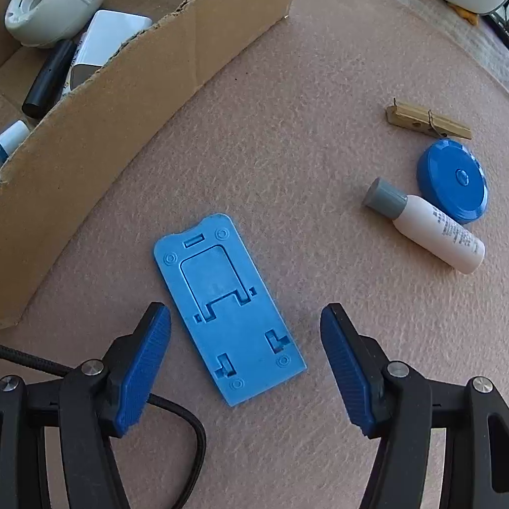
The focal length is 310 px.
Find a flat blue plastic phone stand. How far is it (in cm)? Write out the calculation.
Pixel: (228, 306)
Opposite edges: (186, 329), (266, 287)
Size in pixels = √((266 - 186)² + (329 - 287)²) = 90 px
Actual size ≈ 3.7 cm
Distance = focal length × actual size / size in pixels = 310 × 3.7 / 90 = 12.7 cm
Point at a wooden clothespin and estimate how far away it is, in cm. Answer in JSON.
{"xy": [428, 122], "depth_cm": 14.5}
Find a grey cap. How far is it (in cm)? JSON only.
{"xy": [387, 199], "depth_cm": 12.8}
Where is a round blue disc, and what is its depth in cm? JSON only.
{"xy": [453, 180], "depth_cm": 13.5}
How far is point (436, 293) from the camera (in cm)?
13.4
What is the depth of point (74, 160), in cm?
9.1
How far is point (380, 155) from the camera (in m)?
0.148
